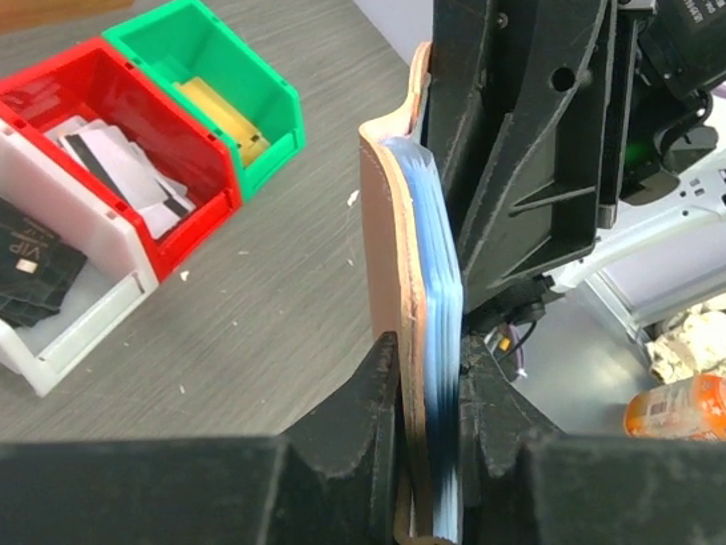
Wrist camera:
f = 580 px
### Between pixel (327, 220) and pixel (716, 23), which is at greater depth? Tell me briefly.
Of pixel (327, 220) and pixel (716, 23), the one sitting further away is pixel (327, 220).

### Which is nearer to the camera, would you say: pixel (390, 47) or pixel (181, 223)? Tell me briefly.
Of pixel (181, 223) and pixel (390, 47), the one nearer the lens is pixel (181, 223).

### What depth does the camera see pixel (67, 249) at? Tell me briefly.
Looking through the camera, pixel (67, 249) is about 49.2 centimetres away.

### Who's closer to the camera, pixel (84, 325) or pixel (264, 380)? Tell me briefly.
Of pixel (264, 380) and pixel (84, 325), the one nearer the lens is pixel (84, 325).

